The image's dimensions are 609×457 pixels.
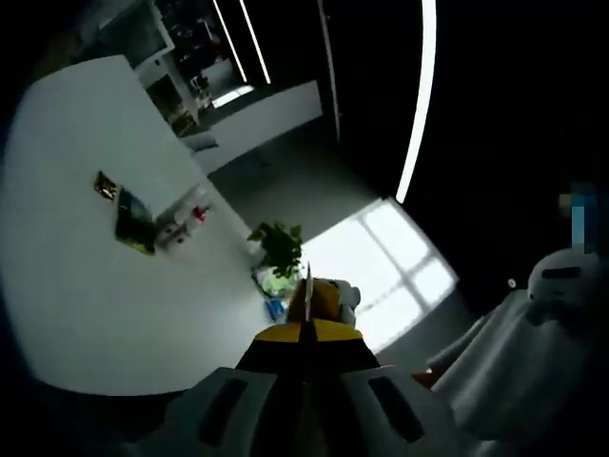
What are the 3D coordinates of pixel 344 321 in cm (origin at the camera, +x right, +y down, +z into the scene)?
(3.7, 9.4, 18.7)

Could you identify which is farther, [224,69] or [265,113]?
[224,69]

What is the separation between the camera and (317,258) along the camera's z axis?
271.6cm

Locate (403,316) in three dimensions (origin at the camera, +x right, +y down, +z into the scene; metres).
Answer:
(1.213, 1.115, 2.185)

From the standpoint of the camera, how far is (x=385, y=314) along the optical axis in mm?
2241

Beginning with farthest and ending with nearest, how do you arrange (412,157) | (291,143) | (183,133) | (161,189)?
(291,143), (183,133), (412,157), (161,189)

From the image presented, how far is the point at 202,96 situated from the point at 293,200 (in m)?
3.830

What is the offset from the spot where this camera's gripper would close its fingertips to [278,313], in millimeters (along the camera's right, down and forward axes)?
(-147, 376, 820)

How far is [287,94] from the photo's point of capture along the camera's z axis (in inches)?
99.25

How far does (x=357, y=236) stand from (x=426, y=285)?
121.1cm

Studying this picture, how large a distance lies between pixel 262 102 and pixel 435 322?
12.553 feet

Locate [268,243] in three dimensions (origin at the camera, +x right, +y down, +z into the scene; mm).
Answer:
(-243, 91, 1230)

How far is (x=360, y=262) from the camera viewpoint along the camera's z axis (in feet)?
8.579

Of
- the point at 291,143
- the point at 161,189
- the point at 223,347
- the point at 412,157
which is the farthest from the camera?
the point at 291,143

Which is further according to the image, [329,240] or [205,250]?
[329,240]

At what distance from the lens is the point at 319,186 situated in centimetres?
321.4

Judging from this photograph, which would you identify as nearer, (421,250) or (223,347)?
(223,347)

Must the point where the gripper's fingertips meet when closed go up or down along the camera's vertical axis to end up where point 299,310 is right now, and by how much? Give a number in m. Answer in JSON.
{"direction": "down", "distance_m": 0.025}

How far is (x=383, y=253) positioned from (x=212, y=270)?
2.424 metres

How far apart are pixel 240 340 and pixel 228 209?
3.525 feet

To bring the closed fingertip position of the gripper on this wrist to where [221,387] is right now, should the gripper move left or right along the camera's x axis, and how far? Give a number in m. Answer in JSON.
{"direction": "left", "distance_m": 0.025}

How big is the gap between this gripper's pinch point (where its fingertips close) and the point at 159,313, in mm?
337

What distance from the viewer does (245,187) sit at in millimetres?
3378

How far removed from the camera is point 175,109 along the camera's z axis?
3.027 metres

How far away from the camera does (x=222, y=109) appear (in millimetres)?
2524

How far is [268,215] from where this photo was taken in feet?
10.090

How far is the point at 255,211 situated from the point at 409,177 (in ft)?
7.527
